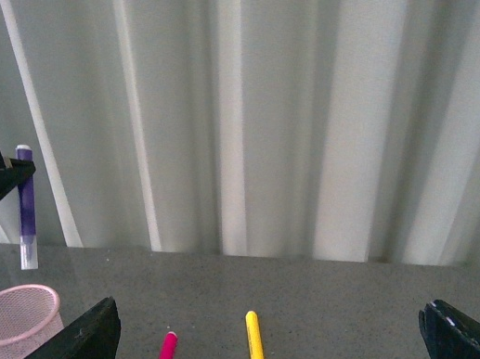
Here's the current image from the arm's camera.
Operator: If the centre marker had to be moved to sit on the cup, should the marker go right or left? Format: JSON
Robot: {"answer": "left"}
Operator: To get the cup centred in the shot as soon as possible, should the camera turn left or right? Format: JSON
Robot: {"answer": "left"}
